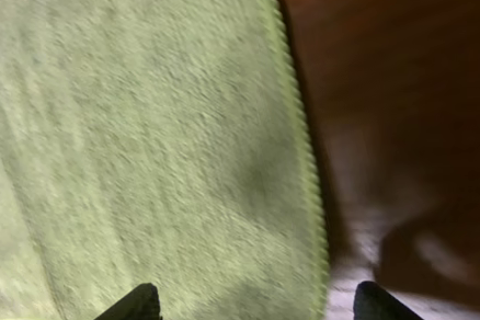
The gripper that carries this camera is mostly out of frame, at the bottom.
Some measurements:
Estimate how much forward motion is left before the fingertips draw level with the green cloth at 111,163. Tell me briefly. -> The green cloth at 111,163: 6.4 cm.
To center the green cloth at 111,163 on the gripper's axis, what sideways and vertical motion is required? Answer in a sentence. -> Correction is 5.9 cm left and 1.6 cm up.
